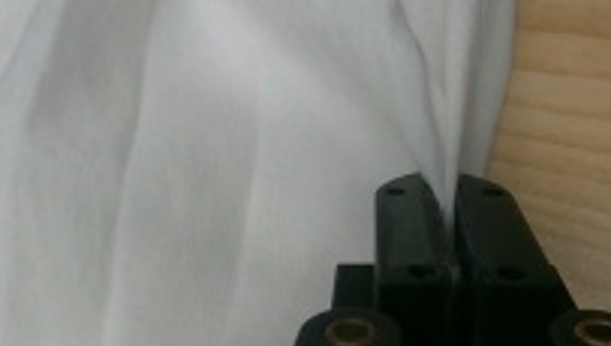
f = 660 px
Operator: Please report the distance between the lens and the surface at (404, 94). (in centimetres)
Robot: 12.6 centimetres
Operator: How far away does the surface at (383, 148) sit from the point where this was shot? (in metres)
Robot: 0.121 metres
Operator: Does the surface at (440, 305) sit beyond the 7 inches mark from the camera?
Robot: no
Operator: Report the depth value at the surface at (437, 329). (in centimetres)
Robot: 7.9 centimetres
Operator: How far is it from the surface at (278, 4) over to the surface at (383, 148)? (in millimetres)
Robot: 46 millimetres
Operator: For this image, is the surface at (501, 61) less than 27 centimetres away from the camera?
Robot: yes
